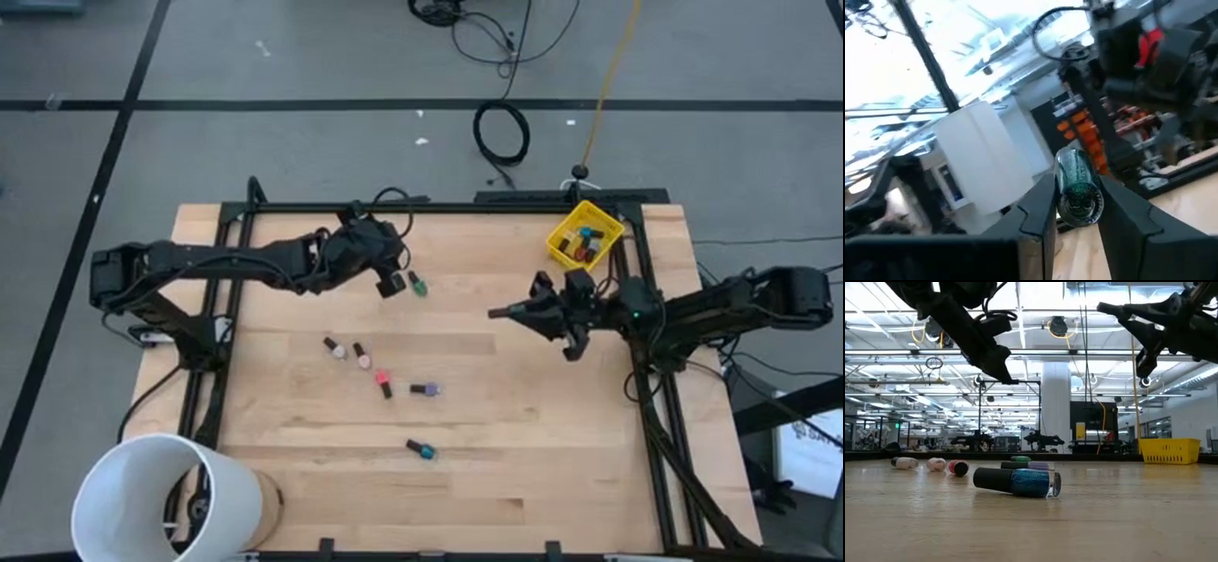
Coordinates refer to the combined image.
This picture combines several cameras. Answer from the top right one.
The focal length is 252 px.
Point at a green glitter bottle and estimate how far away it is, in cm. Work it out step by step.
Position in the image: (1077, 185)
Opposite edges: (1058, 188), (1097, 186)
Size in pixels = √((1097 - 1058)² + (188 - 186)²) = 39 px
Actual size ≈ 1.4 cm
Depth = focal length · actual size / size in pixels = 252 · 1.4 / 39 = 9.0 cm
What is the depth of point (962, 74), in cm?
441.5
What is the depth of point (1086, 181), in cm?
9.1
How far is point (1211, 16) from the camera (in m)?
4.394
